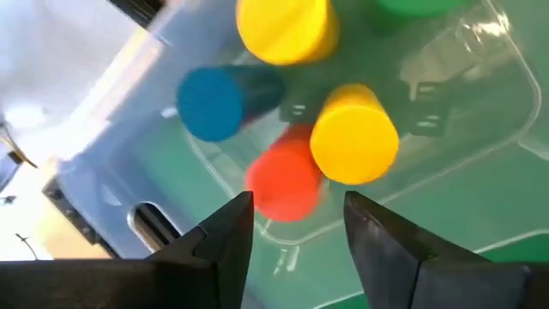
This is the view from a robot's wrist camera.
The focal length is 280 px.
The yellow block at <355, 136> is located 0.035 metres from the end effector's fingertips.
